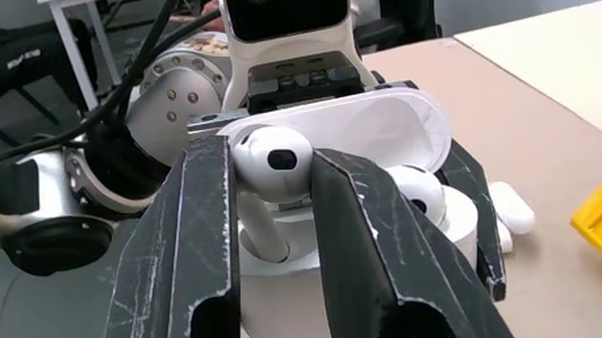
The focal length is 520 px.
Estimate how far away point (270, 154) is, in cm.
9.9
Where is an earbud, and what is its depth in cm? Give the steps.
Position in the image: (274, 155)
Endpoints: (272, 126), (272, 201)
Apparent size = 201 - 126 = 75 px
Real size ≈ 1.5 cm
Depth = focal length * real size / apparent size = 520 * 1.5 / 75 = 10.4 cm
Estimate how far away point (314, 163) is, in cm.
9.8
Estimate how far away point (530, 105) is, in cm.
52.0
